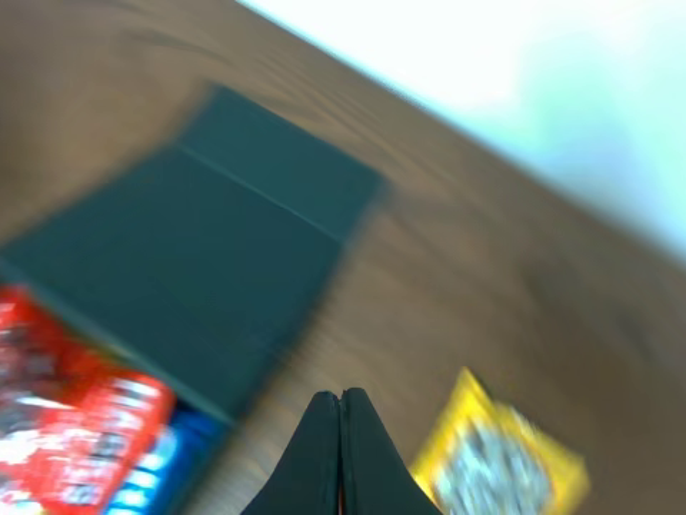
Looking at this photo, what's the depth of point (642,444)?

0.374 metres

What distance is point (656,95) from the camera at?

0.331 metres

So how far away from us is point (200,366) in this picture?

0.296 metres

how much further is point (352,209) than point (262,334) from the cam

0.089 metres

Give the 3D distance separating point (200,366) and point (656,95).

0.367 metres

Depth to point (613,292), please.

0.411 metres

